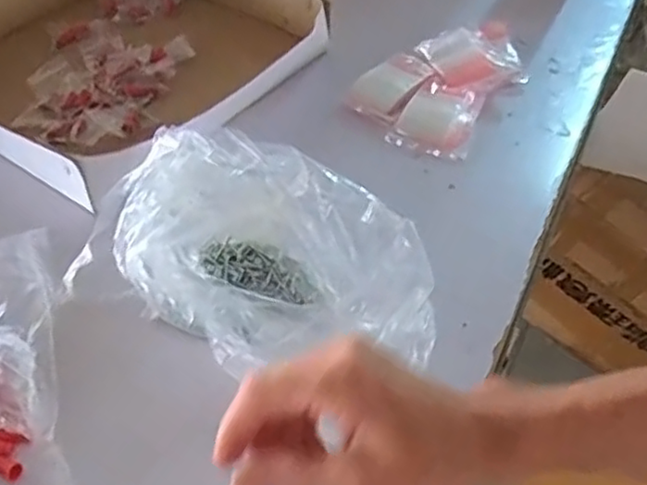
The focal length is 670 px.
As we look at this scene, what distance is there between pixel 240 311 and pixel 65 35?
1.761 feet

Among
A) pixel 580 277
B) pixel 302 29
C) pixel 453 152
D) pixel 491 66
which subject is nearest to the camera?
pixel 453 152

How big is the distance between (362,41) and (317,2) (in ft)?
1.749

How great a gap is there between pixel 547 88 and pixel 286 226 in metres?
0.343

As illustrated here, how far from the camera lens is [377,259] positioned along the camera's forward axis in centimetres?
48.6

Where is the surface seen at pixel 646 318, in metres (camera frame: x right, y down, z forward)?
(0.525, 0.124, 1.086)

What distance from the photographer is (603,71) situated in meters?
0.718

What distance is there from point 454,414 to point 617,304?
2.904 feet

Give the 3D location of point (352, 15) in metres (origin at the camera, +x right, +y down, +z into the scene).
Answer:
(0.053, -0.416, 1.224)

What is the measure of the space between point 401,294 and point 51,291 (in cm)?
27.4

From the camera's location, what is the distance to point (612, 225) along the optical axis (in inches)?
39.57

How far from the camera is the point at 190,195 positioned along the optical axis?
0.526 metres

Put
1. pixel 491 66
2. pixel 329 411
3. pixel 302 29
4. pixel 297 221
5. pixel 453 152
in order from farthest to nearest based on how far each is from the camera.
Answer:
pixel 302 29
pixel 491 66
pixel 453 152
pixel 297 221
pixel 329 411

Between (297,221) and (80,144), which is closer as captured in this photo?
(297,221)

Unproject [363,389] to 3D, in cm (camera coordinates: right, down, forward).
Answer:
(1.8, 6.7, 30.7)

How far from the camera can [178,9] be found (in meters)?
0.852

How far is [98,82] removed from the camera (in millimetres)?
730

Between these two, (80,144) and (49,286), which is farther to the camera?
(80,144)

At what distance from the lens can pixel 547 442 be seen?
0.324 m

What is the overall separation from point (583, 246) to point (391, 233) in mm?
681

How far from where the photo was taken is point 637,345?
44.24 inches

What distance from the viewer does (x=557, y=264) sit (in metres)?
1.118

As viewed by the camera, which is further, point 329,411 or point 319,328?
point 319,328
